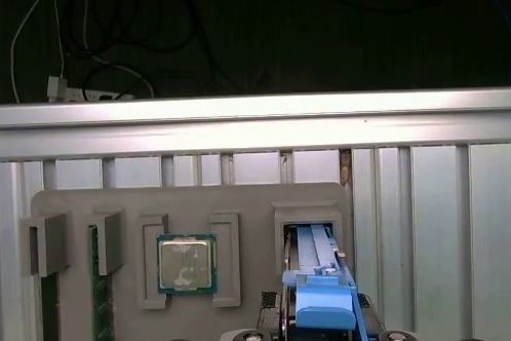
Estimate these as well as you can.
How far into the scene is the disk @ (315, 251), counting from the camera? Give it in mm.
187mm.
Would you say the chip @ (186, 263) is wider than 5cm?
No.
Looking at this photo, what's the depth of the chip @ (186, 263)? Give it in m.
0.252m.
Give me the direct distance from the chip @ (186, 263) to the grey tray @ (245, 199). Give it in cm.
5.4cm.
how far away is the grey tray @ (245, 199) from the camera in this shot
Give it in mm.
264mm.
